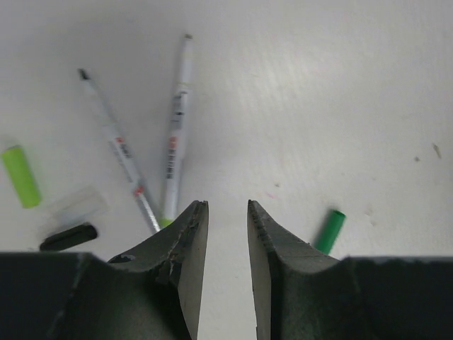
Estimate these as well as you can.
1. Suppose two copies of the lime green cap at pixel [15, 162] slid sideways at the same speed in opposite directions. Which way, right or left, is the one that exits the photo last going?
right
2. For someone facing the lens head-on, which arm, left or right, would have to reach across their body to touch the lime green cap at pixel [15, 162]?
left
